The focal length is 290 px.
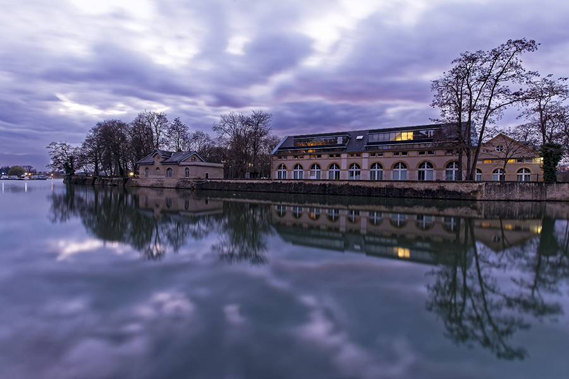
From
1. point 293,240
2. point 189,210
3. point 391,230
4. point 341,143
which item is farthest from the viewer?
point 341,143

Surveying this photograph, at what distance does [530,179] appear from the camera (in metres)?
33.8

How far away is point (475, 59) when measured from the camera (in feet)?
84.2

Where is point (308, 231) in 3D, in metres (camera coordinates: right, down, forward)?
(0.92, 1.64, 11.45)

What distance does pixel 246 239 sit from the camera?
9.95 meters

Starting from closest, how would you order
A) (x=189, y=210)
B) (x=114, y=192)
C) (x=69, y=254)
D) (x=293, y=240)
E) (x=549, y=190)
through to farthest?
1. (x=69, y=254)
2. (x=293, y=240)
3. (x=189, y=210)
4. (x=549, y=190)
5. (x=114, y=192)

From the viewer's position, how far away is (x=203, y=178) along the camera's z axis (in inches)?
1833

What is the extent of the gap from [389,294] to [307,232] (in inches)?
237

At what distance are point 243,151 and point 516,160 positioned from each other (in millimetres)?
35815

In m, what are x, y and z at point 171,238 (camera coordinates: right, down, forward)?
(-3.88, 1.68, 10.11)

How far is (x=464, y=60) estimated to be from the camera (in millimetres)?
26031

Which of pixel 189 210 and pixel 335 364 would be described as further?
pixel 189 210

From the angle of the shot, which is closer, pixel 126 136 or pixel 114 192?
pixel 114 192

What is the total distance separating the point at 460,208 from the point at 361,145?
23.9 metres

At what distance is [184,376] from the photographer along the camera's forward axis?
3027 mm

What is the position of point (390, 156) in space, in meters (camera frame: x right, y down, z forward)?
(14.34, -4.41, 39.81)

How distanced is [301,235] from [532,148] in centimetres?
3360

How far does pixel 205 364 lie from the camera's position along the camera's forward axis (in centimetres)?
321

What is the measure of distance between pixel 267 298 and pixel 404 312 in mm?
2201

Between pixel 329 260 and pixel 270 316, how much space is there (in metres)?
3.40

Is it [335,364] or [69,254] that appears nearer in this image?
[335,364]

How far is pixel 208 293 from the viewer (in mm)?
5176

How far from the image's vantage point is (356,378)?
306cm
